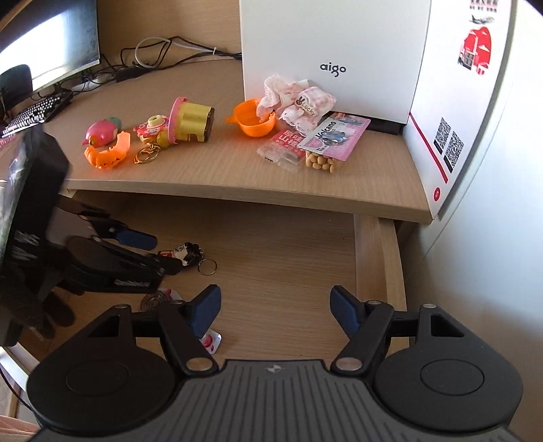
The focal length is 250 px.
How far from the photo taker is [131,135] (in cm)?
29.9

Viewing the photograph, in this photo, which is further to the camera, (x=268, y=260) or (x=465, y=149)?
(x=268, y=260)

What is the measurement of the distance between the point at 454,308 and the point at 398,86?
0.813ft

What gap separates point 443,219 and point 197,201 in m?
0.332

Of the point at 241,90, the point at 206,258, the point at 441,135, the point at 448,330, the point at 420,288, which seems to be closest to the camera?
the point at 448,330

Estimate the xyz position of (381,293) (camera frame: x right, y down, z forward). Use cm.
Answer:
(9.2, 5.0, 19.8)

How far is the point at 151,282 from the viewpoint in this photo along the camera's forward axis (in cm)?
18.6

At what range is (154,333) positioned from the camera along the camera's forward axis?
0.078m

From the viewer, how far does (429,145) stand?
0.205m

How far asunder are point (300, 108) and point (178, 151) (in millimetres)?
142

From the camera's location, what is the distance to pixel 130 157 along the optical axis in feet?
0.849

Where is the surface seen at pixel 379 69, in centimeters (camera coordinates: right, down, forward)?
(12.1, -19.0, 22.6)

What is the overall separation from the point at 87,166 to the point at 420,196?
1.292ft

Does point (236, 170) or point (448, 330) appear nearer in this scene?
point (448, 330)

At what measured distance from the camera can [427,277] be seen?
210 millimetres

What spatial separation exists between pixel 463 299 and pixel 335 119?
0.223 metres

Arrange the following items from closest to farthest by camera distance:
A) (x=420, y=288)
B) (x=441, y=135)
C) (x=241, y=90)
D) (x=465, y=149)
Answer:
1. (x=465, y=149)
2. (x=441, y=135)
3. (x=420, y=288)
4. (x=241, y=90)

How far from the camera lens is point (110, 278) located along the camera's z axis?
0.509ft

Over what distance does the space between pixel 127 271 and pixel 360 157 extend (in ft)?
0.804

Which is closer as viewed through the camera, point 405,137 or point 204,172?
point 204,172

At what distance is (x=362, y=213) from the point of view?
21.7 cm

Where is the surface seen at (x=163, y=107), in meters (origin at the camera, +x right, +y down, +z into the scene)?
(-0.187, -0.215, 0.359)

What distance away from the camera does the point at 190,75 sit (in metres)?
0.494
